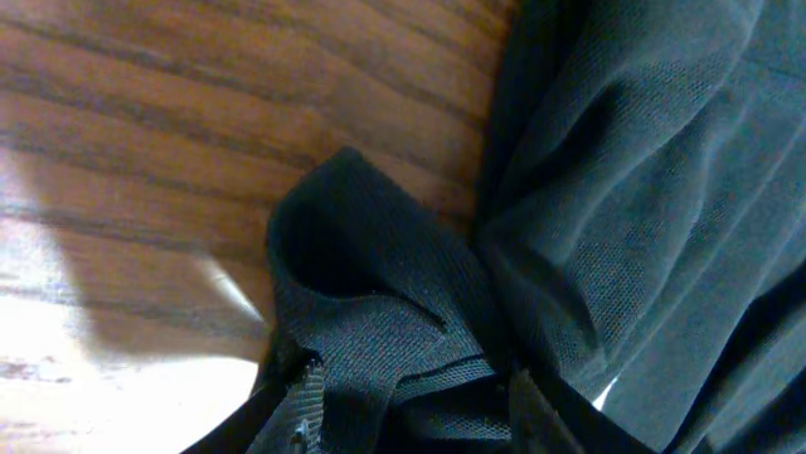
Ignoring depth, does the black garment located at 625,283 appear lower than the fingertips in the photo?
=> no
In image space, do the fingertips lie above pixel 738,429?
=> yes
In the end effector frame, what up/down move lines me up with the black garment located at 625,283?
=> 1.1 cm up
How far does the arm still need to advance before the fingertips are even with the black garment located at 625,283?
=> approximately 2.1 cm
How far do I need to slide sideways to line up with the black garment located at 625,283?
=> 6.0 cm right
